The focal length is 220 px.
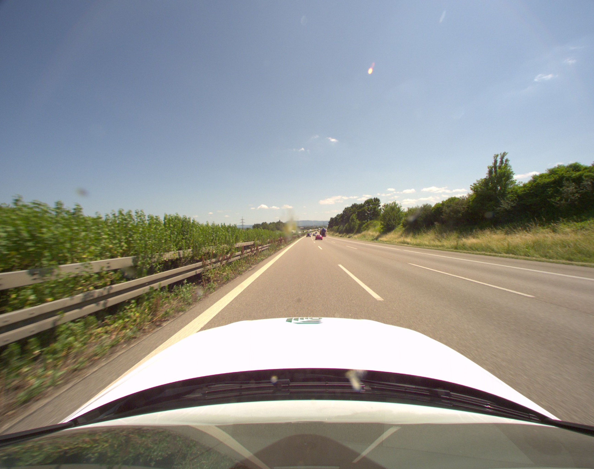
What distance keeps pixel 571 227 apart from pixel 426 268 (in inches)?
530

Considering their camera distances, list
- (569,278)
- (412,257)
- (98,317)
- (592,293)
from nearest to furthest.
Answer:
(98,317), (592,293), (569,278), (412,257)

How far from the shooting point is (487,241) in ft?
62.4

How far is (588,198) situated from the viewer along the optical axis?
1533cm

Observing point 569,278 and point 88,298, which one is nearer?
point 88,298

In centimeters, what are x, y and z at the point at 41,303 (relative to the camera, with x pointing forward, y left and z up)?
(278, 325, -87)

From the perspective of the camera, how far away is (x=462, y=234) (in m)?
24.1

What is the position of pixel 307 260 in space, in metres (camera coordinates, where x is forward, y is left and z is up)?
(13.01, -0.37, -1.59)

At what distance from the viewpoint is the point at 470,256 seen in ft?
48.0

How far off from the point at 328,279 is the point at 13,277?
6.53m

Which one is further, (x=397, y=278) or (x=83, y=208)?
(x=397, y=278)

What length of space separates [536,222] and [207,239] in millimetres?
25127

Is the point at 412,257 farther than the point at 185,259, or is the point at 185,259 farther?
the point at 412,257

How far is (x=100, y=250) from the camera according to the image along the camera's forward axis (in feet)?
12.0

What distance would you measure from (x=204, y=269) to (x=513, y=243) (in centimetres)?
2099

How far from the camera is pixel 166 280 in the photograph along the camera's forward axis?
16.1 feet

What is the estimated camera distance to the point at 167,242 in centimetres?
539

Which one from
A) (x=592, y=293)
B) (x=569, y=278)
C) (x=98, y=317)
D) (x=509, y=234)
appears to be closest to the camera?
(x=98, y=317)

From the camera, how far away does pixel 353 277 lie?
304 inches

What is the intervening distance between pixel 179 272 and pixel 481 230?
26.4 m

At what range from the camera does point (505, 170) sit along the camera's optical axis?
2247 centimetres

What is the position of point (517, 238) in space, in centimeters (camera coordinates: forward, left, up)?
(1726, -1678, -43)

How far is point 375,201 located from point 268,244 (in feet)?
216
